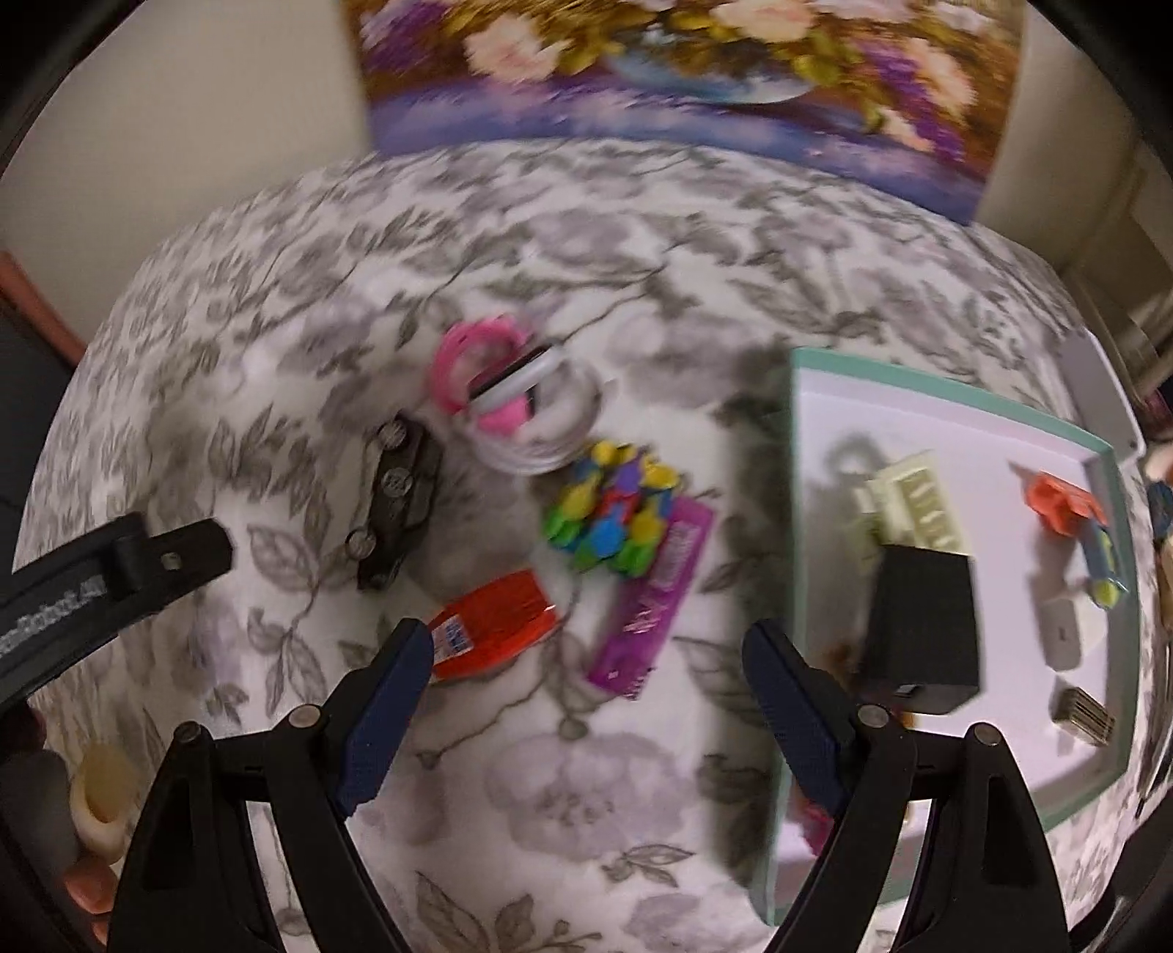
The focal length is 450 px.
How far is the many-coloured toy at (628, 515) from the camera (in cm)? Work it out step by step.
Physical size ~ 3.9 cm
Edges: (564, 486), (666, 533)
Size in the image = sqrt((666 - 564)**2 + (533 - 486)**2) = 112 px
Depth = focal length * physical size / size in the image = 450 * 3.9 / 112 = 15.7 cm
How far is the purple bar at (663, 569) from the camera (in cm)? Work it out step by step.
Physical size ~ 8.0 cm
Edges: (608, 693), (696, 498)
Size in the image = sqrt((696 - 608)**2 + (693 - 498)**2) = 214 px
Depth = focal length * physical size / size in the image = 450 * 8.0 / 214 = 16.8 cm
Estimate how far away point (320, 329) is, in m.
0.23
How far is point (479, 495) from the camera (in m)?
0.19
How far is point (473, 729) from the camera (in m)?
0.15
